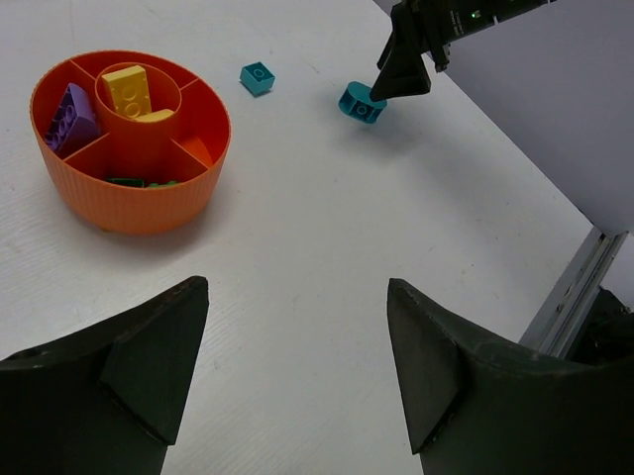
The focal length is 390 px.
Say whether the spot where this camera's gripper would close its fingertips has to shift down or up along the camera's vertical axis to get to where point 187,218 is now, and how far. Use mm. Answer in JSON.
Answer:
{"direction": "up", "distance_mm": 38}

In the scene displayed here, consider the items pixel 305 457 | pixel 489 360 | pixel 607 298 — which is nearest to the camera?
pixel 489 360

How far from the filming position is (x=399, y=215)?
507 mm

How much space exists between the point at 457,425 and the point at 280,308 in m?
0.316

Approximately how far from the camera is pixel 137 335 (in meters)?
0.090

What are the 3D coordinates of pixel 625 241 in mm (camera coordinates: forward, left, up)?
(675, -555, -1)

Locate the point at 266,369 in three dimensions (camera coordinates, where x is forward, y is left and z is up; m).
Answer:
(0.353, 0.039, -0.117)

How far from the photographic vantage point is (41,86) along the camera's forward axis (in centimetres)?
29.3

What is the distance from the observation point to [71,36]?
44.5 cm

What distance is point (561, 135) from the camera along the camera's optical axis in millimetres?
689

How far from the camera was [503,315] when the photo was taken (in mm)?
493

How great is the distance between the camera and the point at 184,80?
36.1 centimetres

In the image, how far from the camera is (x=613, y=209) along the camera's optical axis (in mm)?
685

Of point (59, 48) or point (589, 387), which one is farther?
point (59, 48)

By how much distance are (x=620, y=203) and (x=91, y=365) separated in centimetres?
84.6

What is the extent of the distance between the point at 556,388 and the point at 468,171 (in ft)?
2.019

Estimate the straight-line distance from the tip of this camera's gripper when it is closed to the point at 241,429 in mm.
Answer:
229

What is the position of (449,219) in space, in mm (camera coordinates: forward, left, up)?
(539, -194, 31)

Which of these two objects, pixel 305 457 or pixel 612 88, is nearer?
pixel 305 457

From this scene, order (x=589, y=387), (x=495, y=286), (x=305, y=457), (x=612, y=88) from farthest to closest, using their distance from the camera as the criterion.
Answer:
(x=612, y=88) → (x=495, y=286) → (x=305, y=457) → (x=589, y=387)

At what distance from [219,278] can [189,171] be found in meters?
0.107

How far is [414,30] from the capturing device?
411 millimetres

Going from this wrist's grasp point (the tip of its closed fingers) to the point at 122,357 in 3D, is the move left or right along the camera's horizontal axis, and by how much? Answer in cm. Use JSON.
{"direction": "left", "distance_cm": 3.5}

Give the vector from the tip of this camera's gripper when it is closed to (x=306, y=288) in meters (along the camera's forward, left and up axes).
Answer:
(0.257, -0.002, -0.032)

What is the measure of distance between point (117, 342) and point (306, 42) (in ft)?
2.059

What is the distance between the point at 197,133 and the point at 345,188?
0.194 meters

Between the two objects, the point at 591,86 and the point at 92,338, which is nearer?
the point at 92,338
